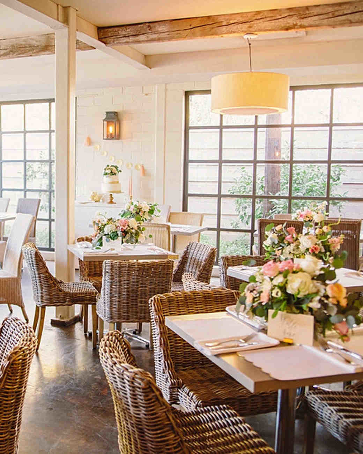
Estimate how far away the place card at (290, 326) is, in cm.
205.3
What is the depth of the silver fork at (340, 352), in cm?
198.3
